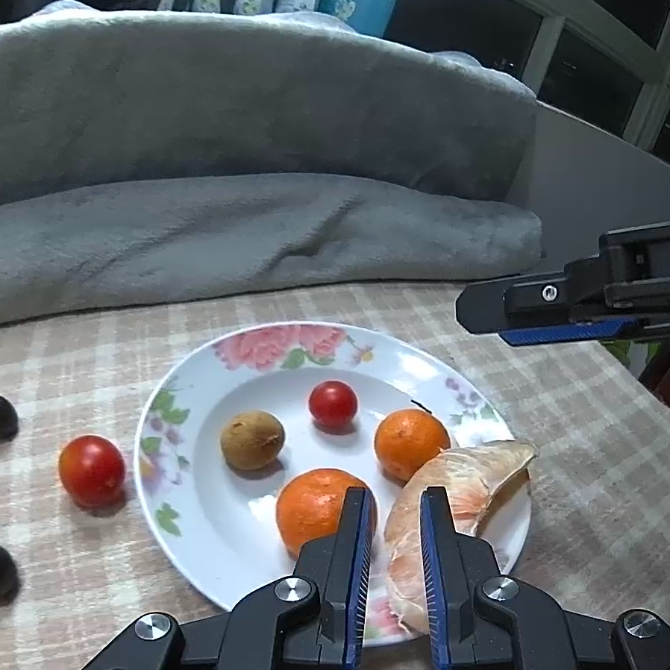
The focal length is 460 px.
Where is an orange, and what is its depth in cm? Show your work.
Pixel: (411, 437)
Endpoints: (380, 462), (435, 417)
Apparent span = √((435 - 380)² + (462 - 417)²) = 71 px
Real span ≈ 3.3 cm
Distance from the camera = focal length · real span / apparent span = 460 · 3.3 / 71 = 21.4 cm
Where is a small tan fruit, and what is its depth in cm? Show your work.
Pixel: (254, 437)
Endpoints: (252, 411), (252, 470)
Apparent span = 470 - 411 = 59 px
Real span ≈ 2.6 cm
Distance from the camera = focal length · real span / apparent span = 460 · 2.6 / 59 = 20.3 cm
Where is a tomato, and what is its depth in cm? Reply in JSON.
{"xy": [92, 471], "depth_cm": 15.7}
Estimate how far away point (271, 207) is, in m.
0.31
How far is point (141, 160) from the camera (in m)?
0.26
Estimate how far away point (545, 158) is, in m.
0.44
